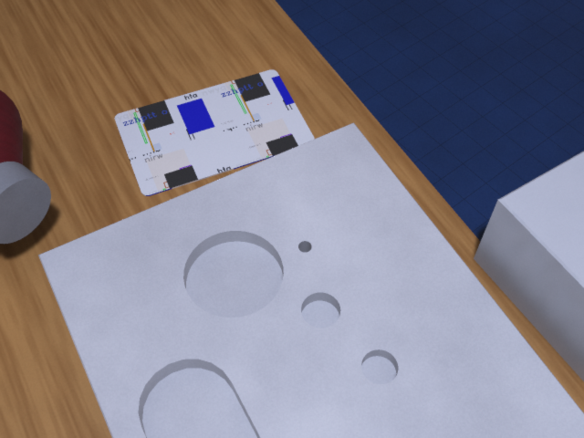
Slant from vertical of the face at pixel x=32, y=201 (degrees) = 0 degrees
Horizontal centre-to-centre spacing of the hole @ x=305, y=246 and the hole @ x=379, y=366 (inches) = 2 inches
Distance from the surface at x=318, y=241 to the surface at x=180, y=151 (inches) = 3 inches
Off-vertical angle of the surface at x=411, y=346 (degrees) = 90 degrees
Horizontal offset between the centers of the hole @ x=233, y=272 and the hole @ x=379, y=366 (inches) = 3 inches
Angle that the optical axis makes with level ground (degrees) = 56 degrees
